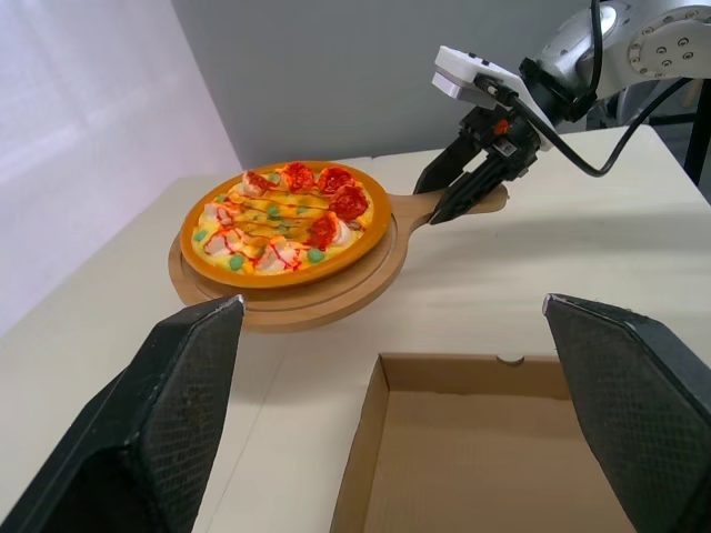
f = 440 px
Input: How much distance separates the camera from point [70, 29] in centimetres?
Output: 64.2
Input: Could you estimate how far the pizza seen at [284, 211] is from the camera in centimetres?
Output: 34.8
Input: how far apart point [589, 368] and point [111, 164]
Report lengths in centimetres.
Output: 79.7
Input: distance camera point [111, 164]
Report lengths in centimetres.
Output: 71.1
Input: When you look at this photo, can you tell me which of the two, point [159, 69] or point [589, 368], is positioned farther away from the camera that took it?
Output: point [159, 69]
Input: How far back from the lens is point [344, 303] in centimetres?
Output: 28.8
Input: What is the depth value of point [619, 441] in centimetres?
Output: 7.4
